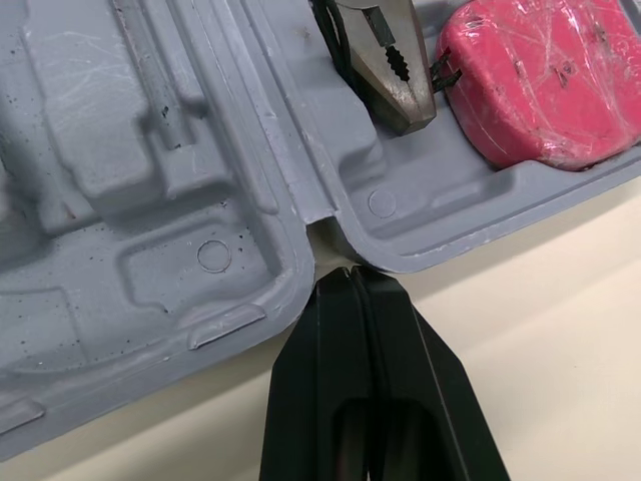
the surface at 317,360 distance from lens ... 7 centimetres
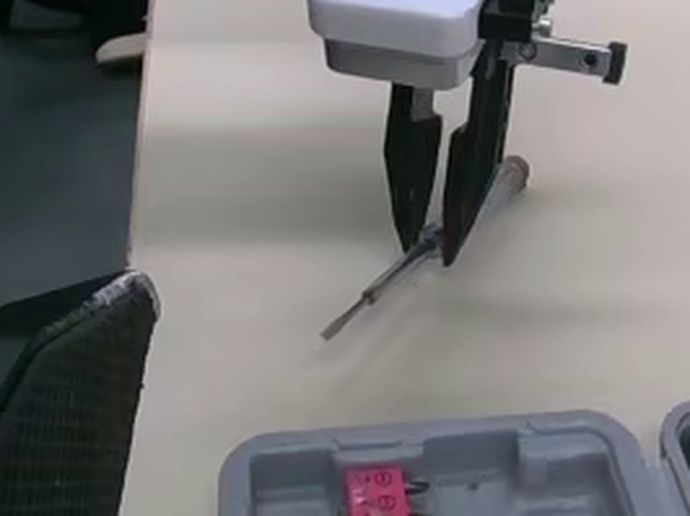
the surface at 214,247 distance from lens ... 39 centimetres
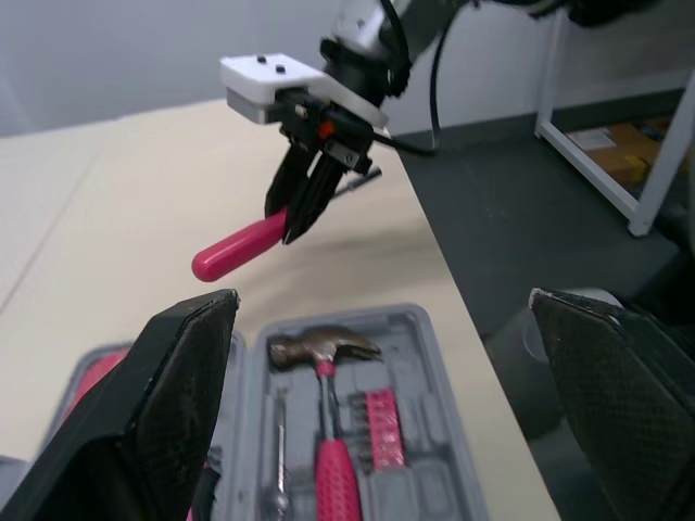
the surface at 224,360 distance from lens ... 9 centimetres
